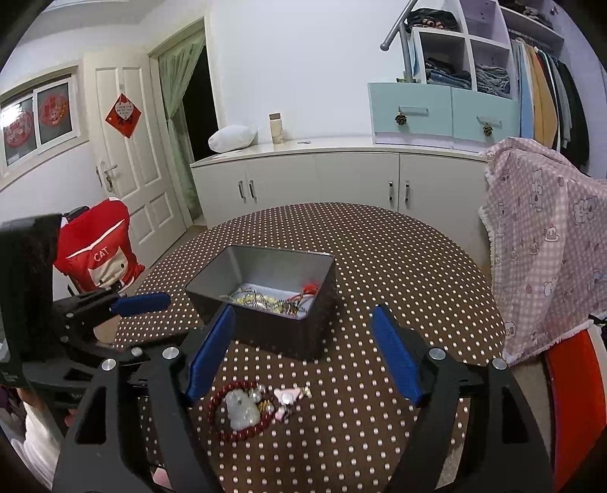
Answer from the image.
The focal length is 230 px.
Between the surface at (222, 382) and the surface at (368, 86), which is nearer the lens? the surface at (222, 382)
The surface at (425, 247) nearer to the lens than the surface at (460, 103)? yes
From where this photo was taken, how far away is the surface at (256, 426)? about 15.0 cm
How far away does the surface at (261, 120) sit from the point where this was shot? about 140.6 cm
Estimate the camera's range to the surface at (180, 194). about 215.0 cm
